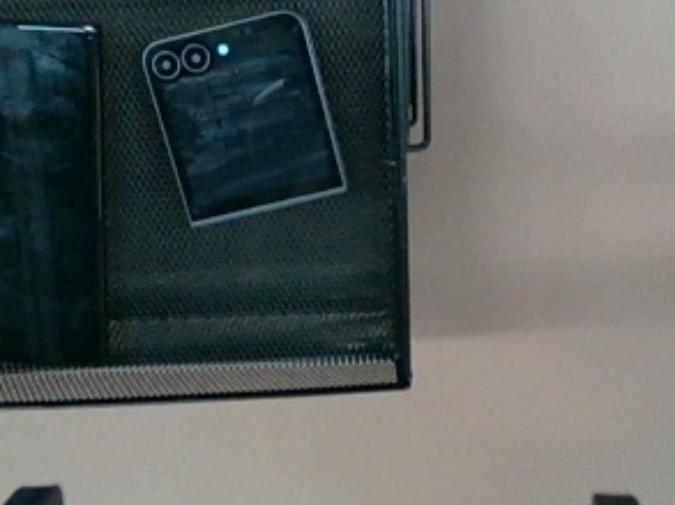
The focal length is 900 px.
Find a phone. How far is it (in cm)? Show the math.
Position in the image: (17, 88)
Edges: (14, 26), (29, 360)
Apparent size = √((29 - 14)² + (360 - 26)²) = 334 px
Real size ≈ 15.3 cm
Depth = focal length · real size / apparent size = 900 · 15.3 / 334 = 41.2 cm
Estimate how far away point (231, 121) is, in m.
0.39
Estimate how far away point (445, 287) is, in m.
0.56
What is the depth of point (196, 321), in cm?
48.4
